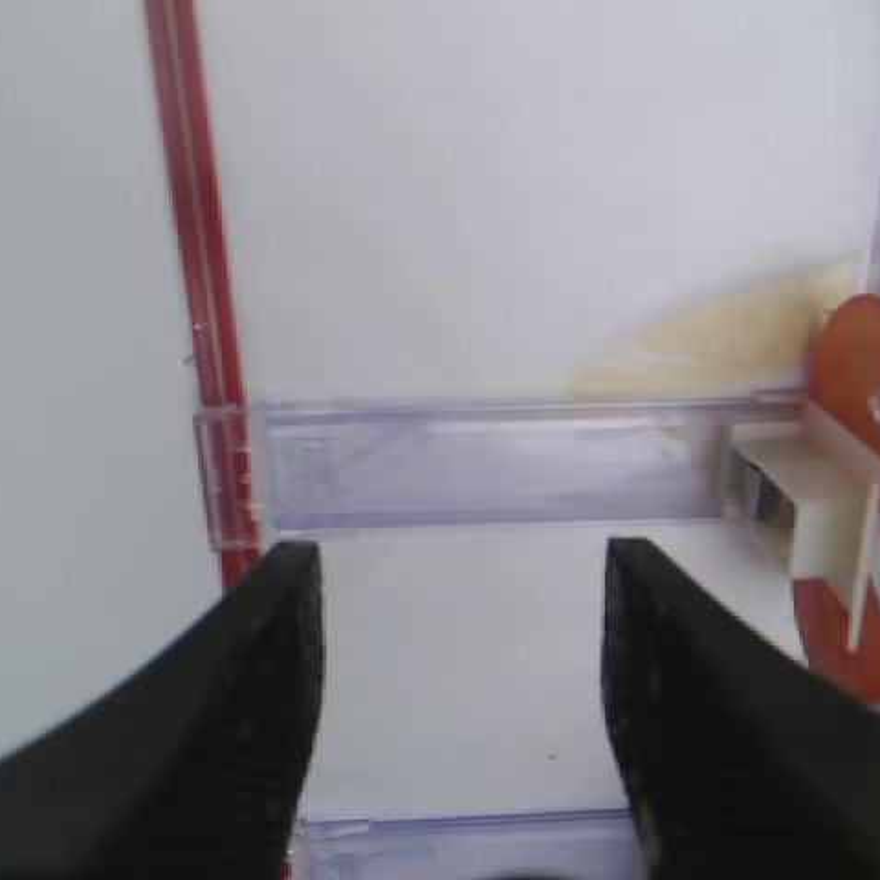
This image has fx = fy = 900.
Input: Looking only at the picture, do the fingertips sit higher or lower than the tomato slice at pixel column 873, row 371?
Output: lower
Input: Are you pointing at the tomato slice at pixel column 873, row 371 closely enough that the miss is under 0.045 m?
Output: no
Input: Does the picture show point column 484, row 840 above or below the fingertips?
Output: below
